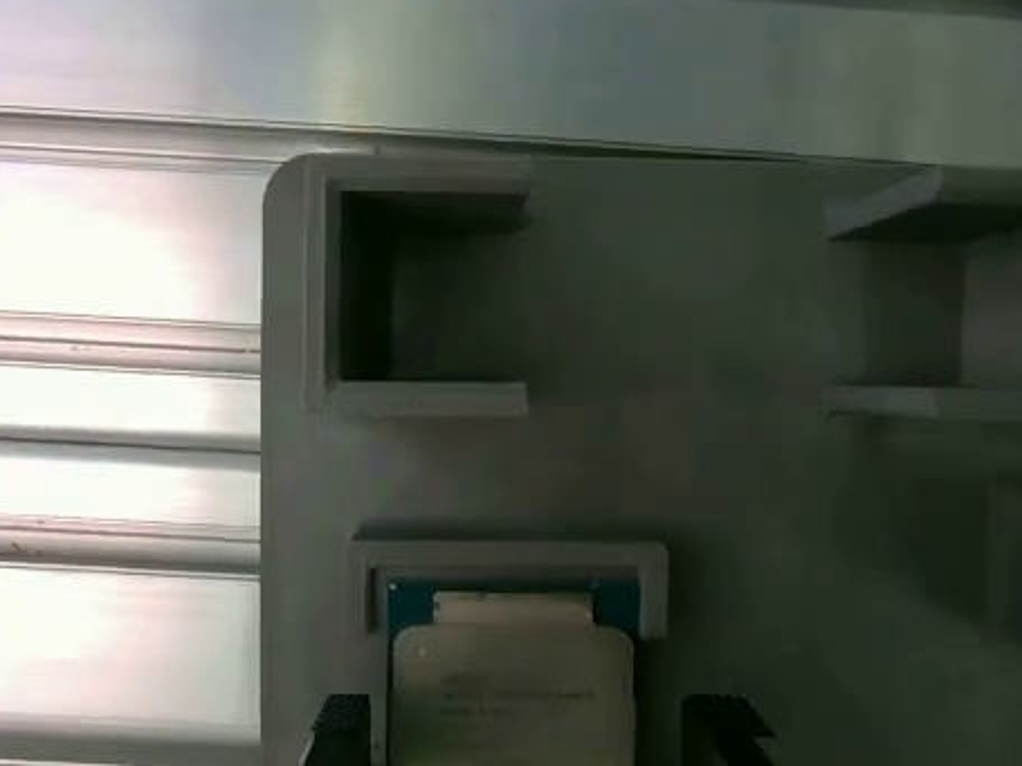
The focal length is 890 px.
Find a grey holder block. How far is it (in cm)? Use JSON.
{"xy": [1007, 286], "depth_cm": 15.5}
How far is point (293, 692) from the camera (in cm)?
16.9
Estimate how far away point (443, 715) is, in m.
0.156
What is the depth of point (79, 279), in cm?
17.4
